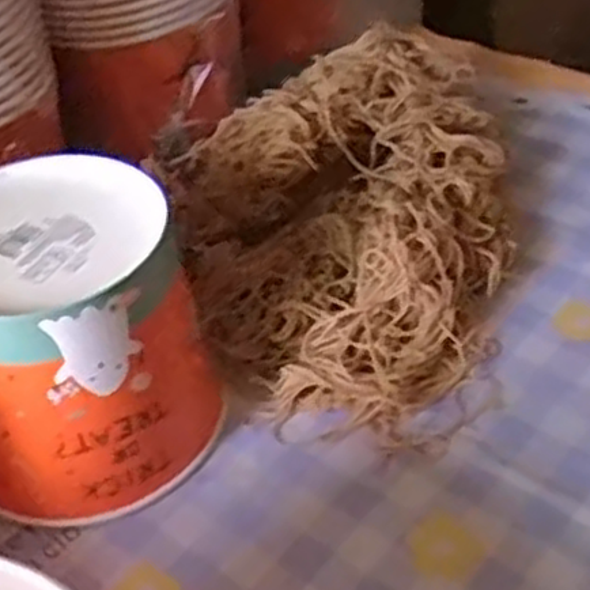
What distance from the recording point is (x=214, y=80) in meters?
0.650

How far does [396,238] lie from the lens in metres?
0.551

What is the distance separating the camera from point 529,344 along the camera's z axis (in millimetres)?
567

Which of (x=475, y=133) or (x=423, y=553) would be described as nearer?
(x=423, y=553)

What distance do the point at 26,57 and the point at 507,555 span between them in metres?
0.392

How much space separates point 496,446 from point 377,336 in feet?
0.293

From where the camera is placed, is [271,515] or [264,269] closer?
[271,515]

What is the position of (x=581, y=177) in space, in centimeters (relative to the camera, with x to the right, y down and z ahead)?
(20.9, -8.6, 68.9)

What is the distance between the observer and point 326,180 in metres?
0.639

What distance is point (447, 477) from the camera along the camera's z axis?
19.28 inches

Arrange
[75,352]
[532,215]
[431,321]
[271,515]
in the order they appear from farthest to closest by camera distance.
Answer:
1. [532,215]
2. [431,321]
3. [271,515]
4. [75,352]

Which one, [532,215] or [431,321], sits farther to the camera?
[532,215]

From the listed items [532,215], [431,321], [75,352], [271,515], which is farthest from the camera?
[532,215]

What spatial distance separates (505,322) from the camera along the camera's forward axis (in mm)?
579

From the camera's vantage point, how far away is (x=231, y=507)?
0.487 meters

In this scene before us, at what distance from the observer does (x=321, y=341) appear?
54.0 centimetres

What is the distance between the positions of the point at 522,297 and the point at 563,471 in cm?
14.1

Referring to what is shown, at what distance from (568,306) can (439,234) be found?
0.100 metres

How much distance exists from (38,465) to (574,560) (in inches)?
10.56

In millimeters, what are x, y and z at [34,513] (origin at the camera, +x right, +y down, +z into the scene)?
(-140, 117, 495)

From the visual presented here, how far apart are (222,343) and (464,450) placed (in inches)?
6.19

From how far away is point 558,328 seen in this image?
58.1 cm

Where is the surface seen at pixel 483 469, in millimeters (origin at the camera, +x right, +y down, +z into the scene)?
(99, 92, 495)
